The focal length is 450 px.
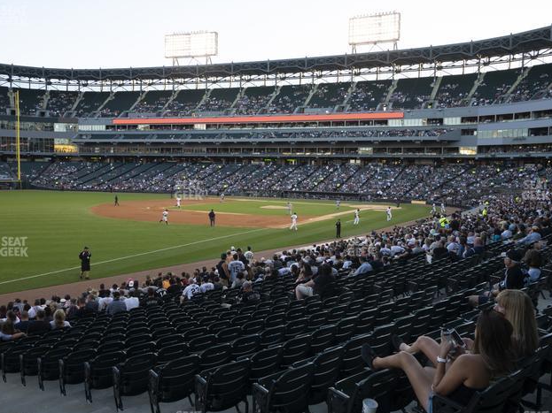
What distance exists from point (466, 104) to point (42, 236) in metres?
69.6

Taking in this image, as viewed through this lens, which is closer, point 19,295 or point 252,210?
point 19,295

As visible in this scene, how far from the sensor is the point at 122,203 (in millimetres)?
60270

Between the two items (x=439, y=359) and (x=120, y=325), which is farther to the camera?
(x=120, y=325)

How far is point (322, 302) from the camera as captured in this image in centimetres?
1094

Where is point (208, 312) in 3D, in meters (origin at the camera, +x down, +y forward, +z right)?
(2.68, 11.45, -1.70)

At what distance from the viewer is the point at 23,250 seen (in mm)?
27731

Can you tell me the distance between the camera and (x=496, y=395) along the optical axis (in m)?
4.41

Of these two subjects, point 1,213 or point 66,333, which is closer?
point 66,333

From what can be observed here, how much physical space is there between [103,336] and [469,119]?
78.5 meters

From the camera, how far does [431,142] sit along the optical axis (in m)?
79.2

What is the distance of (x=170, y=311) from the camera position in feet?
38.9

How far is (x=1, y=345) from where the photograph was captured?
9.93 m

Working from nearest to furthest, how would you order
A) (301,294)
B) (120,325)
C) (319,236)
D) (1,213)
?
1. (120,325)
2. (301,294)
3. (319,236)
4. (1,213)

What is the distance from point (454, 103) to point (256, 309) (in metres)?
78.0

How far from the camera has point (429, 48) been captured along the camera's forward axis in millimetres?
77316

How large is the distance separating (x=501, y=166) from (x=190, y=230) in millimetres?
54646

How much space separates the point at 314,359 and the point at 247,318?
4467 mm

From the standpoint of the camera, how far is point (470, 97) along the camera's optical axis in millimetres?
78487

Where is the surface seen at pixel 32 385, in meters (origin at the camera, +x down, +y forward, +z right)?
(3.44, 8.72, -4.68)

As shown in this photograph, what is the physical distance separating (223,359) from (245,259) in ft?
43.9

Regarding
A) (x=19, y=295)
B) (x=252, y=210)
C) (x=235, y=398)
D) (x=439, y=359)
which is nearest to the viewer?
(x=439, y=359)

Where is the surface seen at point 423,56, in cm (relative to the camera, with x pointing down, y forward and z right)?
(-2628, 7925, 2582)
